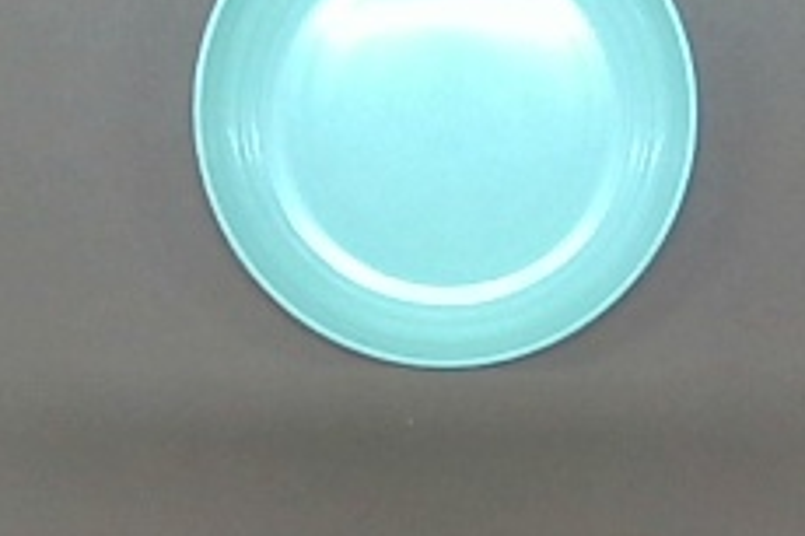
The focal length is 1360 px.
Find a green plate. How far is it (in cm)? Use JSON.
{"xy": [449, 113], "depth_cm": 54.8}
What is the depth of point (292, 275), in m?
0.545
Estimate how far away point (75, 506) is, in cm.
58.2
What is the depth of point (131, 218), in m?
0.560
